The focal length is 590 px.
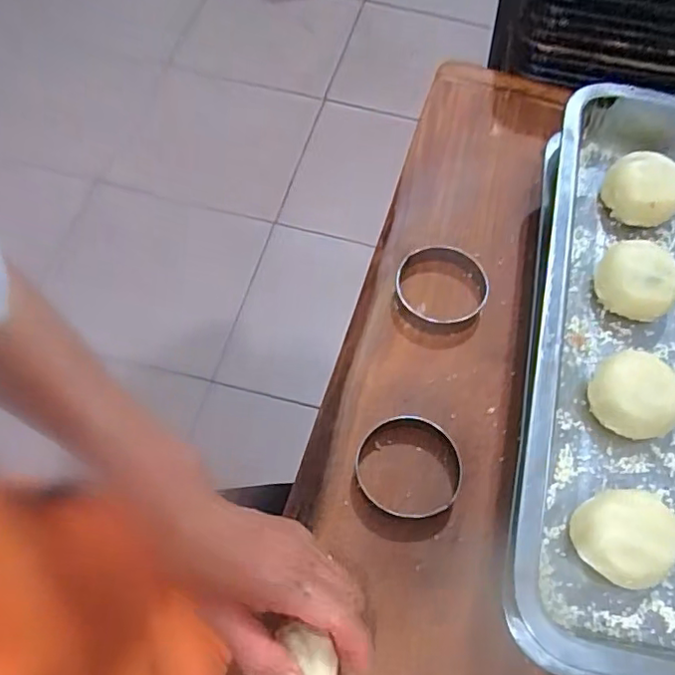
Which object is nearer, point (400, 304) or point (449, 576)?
point (449, 576)

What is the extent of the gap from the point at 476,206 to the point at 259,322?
2.904 feet

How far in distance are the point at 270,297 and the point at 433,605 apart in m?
1.08

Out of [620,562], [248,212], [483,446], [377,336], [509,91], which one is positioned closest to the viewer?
[620,562]

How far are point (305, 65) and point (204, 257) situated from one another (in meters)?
0.71

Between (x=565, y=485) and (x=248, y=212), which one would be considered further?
(x=248, y=212)

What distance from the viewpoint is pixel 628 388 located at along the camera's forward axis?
33.6 centimetres

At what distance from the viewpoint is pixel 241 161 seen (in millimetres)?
1519

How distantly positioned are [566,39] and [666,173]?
0.20 m

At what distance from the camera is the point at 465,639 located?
312mm

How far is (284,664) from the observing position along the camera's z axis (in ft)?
0.86

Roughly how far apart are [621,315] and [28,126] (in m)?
1.38

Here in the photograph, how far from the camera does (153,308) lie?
137.6 centimetres

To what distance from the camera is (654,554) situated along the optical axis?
0.923ft

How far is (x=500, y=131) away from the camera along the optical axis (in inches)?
21.36

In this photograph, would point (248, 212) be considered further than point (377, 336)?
Yes

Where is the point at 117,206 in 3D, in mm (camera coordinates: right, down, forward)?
(-489, -279, 1422)

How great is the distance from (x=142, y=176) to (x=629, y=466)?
134.0cm

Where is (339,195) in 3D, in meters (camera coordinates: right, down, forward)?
(0.012, -0.324, 1.484)

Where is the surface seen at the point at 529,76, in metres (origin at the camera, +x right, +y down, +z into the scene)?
(0.177, -0.231, 0.576)

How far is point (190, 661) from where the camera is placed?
1.351 feet

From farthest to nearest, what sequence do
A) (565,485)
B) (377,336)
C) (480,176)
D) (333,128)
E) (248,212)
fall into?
(333,128)
(248,212)
(480,176)
(377,336)
(565,485)

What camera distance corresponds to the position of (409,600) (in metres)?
0.32
